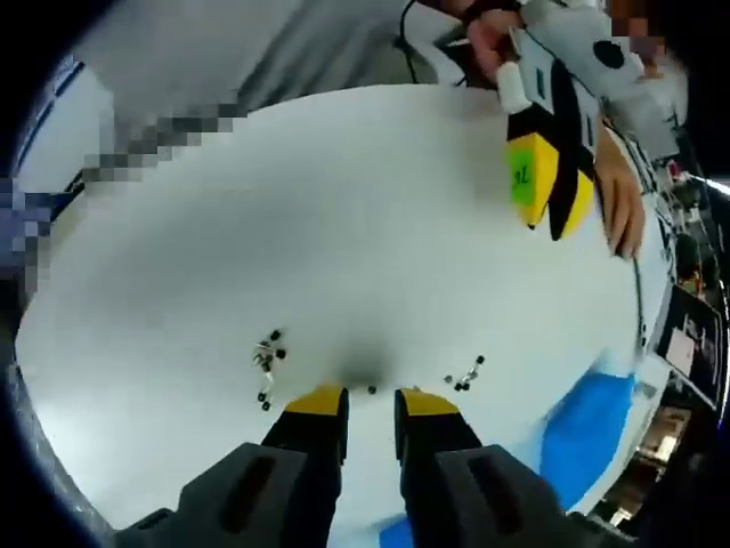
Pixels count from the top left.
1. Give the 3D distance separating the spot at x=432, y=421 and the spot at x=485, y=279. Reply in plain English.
Around 9.7 cm, point to point.
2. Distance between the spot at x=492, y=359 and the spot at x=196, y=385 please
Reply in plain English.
My estimate is 19.1 cm.
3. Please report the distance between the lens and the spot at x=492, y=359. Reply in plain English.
I'd estimate 13.9 cm.
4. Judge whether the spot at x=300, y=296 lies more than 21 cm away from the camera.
no
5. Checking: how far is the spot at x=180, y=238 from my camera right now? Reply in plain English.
About 11.2 cm from the camera.
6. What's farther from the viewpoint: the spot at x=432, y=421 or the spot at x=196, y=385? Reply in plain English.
The spot at x=196, y=385, by depth.
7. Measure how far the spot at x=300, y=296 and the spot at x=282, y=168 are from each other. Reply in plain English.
That's roughly 7.5 cm.
